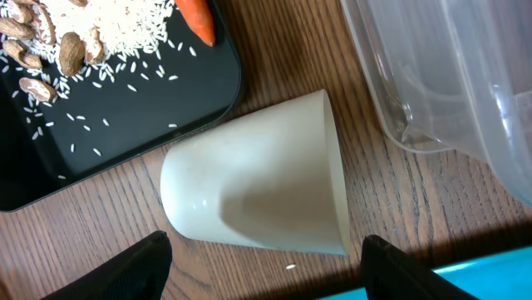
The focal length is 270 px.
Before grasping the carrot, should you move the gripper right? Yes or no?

No.

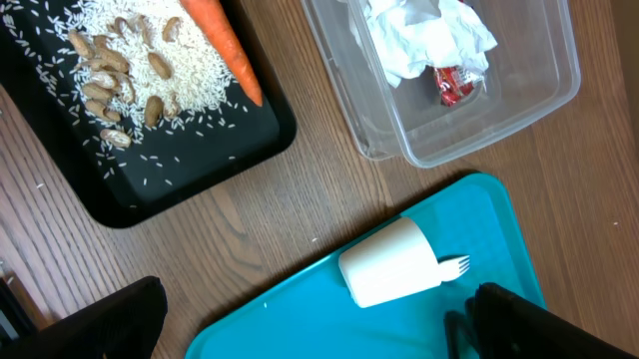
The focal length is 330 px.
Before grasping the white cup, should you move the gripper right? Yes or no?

Yes.

